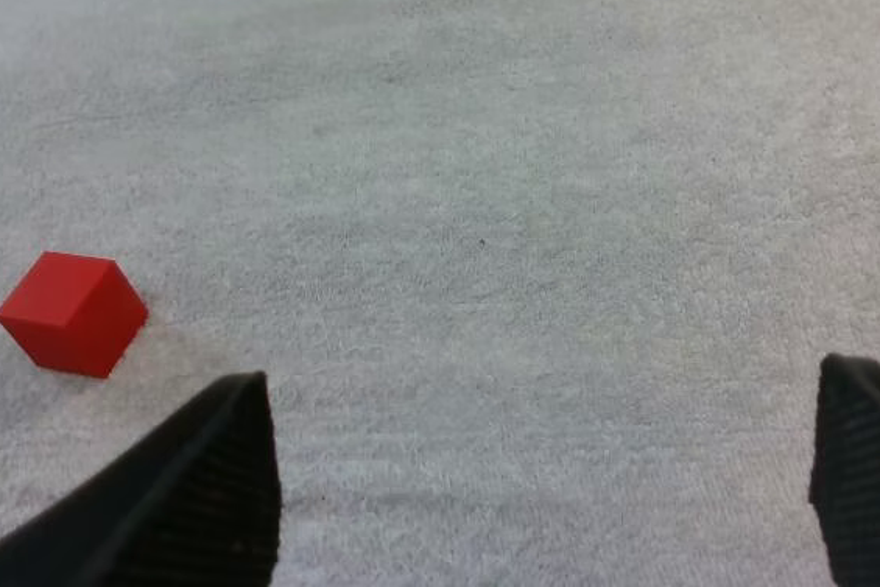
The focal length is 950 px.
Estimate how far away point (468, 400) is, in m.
0.40
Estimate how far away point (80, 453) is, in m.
0.41
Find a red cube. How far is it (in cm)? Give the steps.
Position in the image: (72, 310)
Opposite edges: (35, 364), (116, 265)
Size in pixels = √((116 - 35)² + (364 - 265)²) = 128 px
Real size ≈ 6.1 cm
Distance from the camera = focal length × real size / size in pixels = 950 × 6.1 / 128 = 45.3 cm
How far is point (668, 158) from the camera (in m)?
0.48
